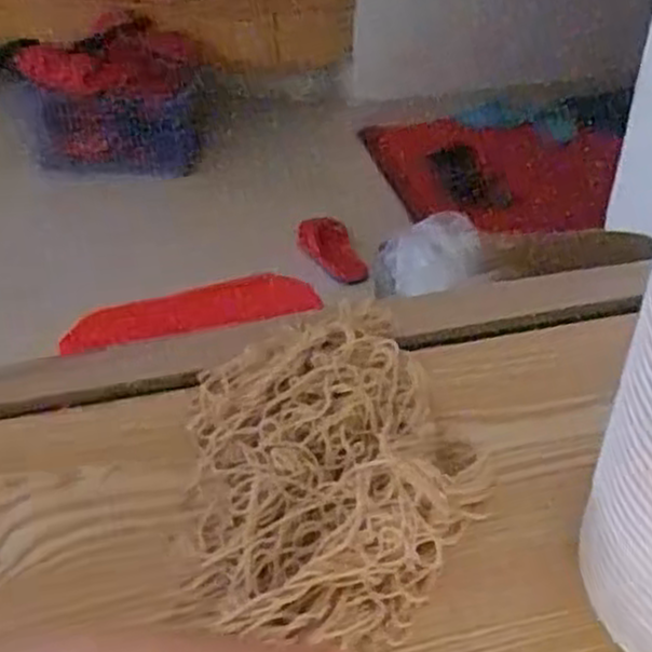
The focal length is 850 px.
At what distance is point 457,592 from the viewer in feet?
1.572

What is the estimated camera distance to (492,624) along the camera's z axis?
1.532ft

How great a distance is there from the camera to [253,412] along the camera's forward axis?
53.7 centimetres

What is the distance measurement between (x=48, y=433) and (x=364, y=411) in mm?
218

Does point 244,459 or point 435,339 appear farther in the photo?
point 435,339

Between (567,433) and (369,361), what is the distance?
5.57 inches

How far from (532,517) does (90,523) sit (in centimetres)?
26.8

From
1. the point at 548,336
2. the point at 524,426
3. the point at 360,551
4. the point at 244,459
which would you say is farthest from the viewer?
the point at 548,336

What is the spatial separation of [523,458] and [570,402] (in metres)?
0.063

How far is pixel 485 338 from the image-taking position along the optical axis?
0.650m

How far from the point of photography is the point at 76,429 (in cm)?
58.0

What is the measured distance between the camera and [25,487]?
54.8cm

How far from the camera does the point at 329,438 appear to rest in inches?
20.09

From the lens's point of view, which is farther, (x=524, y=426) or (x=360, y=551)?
(x=524, y=426)

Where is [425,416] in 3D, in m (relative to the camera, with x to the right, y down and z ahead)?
(0.063, 0.057, 0.540)

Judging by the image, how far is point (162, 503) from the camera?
53.3 cm

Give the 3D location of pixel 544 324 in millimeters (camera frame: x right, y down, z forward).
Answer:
(172, -1, 666)

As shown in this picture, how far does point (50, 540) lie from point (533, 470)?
0.301 meters

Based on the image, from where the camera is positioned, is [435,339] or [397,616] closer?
[397,616]

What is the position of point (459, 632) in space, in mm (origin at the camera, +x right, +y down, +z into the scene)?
(71, 162, 463)

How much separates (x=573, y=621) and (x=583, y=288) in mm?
302

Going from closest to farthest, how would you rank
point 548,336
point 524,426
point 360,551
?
point 360,551 → point 524,426 → point 548,336

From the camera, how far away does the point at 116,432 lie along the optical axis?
1.887 feet
